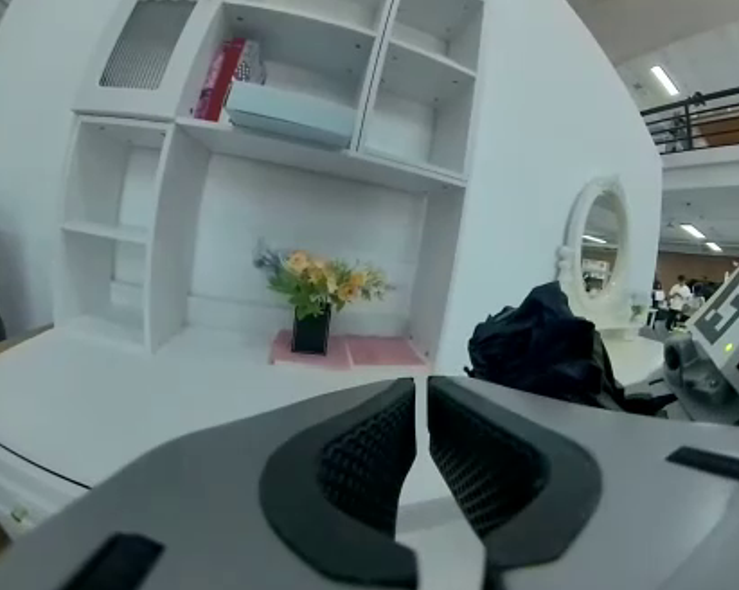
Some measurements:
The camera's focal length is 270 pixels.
### Quick one: the umbrella near (538, 342) nearer the lens than the point at (608, 81)? Answer yes or no.
Yes

### What distance is the flower pot near (311, 304) from the camera at (cm)? Answer in a sentence.
That's 60.0 cm.

### What's the range from the camera to the point at (547, 18) (cm)? Answer in a sentence.
It's 73.3 cm away.

### Estimate the camera's range to the point at (274, 400). I need it in cm. Tell me briefly.
Depth: 51.1 cm.

### Where along the depth axis is the point at (331, 322), counting from the camera (cm)? Answer in a sentence.
The depth is 85.2 cm.

### Say the depth of the point at (493, 60). I need it in cm. Tell me briefly.
About 74.4 cm from the camera.

### If I'm looking through this camera, how far away is the point at (412, 90) (cm)? Tell me briefly.
Somewhere near 67.9 cm.

